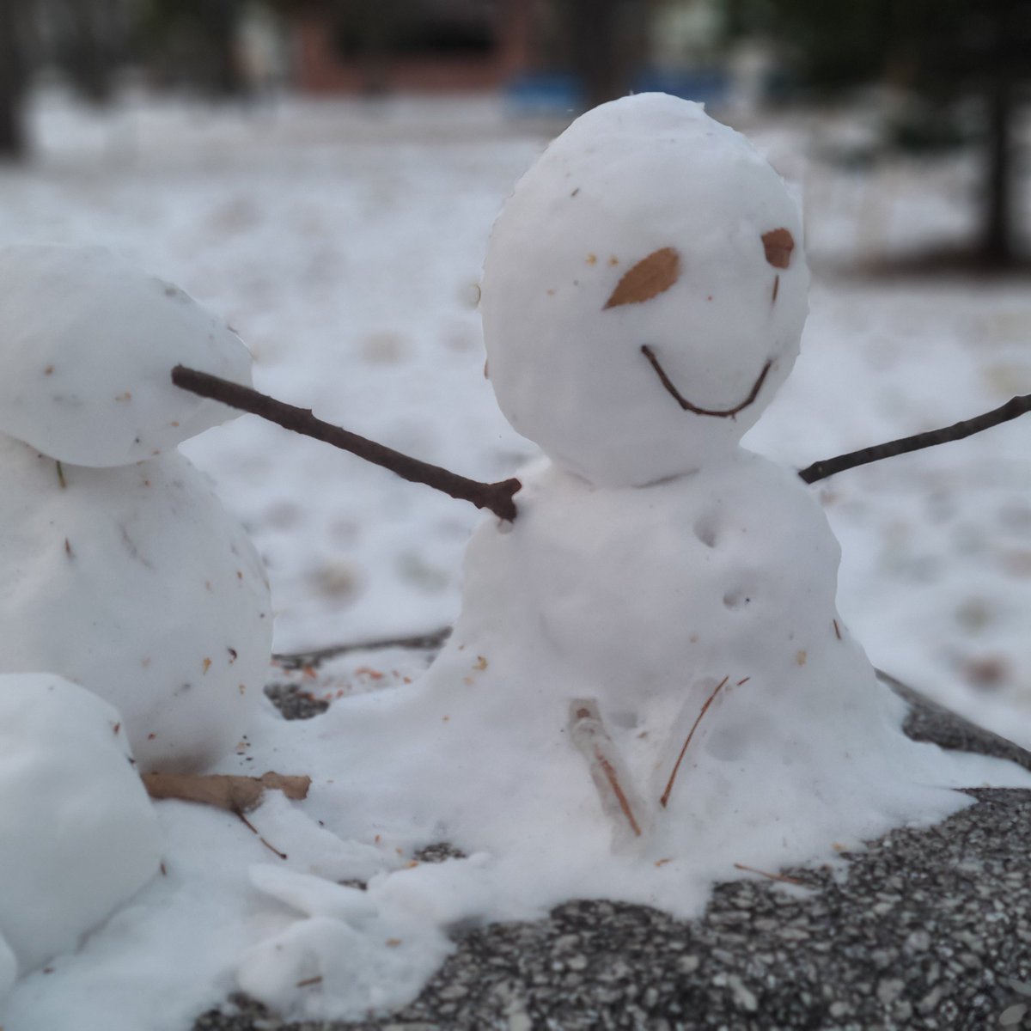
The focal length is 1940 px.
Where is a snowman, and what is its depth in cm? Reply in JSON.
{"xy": [650, 522], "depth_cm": 75.6}
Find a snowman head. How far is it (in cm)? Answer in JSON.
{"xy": [643, 292], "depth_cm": 72.7}
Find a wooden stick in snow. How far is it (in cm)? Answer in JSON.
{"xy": [349, 442], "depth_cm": 73.6}
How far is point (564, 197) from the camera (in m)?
0.73
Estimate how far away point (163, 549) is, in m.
0.74
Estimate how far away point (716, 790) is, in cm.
73.3
